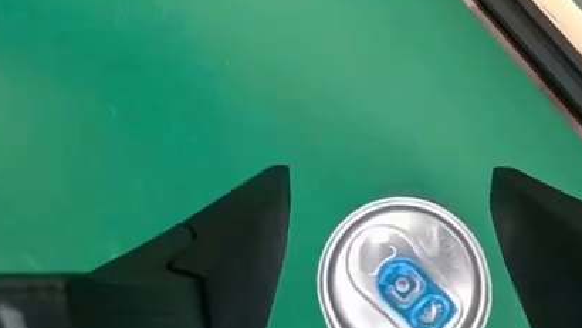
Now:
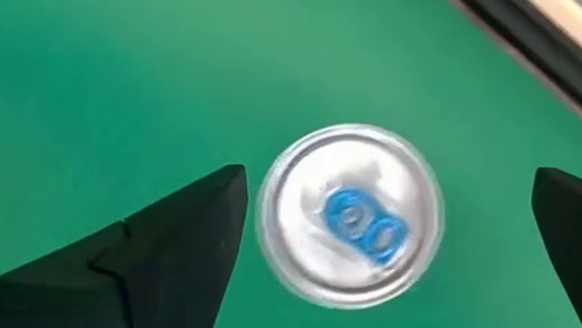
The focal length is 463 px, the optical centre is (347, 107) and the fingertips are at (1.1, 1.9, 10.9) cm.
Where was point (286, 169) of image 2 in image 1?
[344, 234]
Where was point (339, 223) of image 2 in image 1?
[391, 291]
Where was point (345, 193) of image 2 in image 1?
[399, 263]
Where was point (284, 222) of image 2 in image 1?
[339, 283]
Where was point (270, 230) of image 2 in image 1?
[325, 286]
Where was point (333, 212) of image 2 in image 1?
[386, 280]
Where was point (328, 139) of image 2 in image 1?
[386, 209]
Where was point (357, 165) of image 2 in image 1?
[412, 236]
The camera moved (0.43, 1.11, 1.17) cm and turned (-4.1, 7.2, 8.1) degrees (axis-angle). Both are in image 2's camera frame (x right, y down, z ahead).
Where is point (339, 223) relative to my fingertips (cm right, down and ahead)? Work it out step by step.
Same point in image 1: (391, 291)
Lens distortion: small
Without the rotation = (391, 291) rotated by (4.1, -7.2, -8.1) degrees = (355, 249)
Shift in y = 249 - 223 = 26 px
Pixels from centre = 249 - 107 = 142 px
Depth = (focal length * move down - pixels from centre * move ahead) / shift = (463 * 1.11 - 142 * 1.17) / 26 = (513.93 - 166.14) / 26 = 347.79 / 26 = 13.4 cm
Right of the camera = (x - centre x) * depth / focal length = (339 - 347) * 13.4 / 463 = -0.2 cm
Down from the camera = (y - centre y) * depth / focal length = (223 - 107) * 13.4 / 463 = 3.4 cm
From the fingertips = (right, down, depth) - fingertips = (-0.2, 3.4, 13.4) - (1.1, 1.9, 10.9) = (-1.3, 1.5, 2.5) cm
Between the fingers? no
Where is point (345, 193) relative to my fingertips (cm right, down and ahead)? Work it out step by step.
Same point in image 1: (399, 263)
Lens distortion: small
Without the rotation = (399, 263) rotated by (4.1, -7.2, -8.1) degrees = (359, 221)
Shift in y = 221 - 193 = 28 px
Pixels from centre = 221 - 107 = 114 px
Depth = (focal length * move down - pixels from centre * move ahead) / shift = (463 * 1.11 - 114 * 1.17) / 28 = (513.93 - 133.38) / 28 = 380.55 / 28 = 13.6 cm
Right of the camera = (x - centre x) * depth / focal length = (345 - 347) * 13.6 / 463 = -0.1 cm
Down from the camera = (y - centre y) * depth / focal length = (193 - 107) * 13.6 / 463 = 2.5 cm
From the fingertips = (right, down, depth) - fingertips = (-0.1, 2.5, 13.6) - (1.1, 1.9, 10.9) = (-1.2, 0.6, 2.7) cm
Between the fingers? no
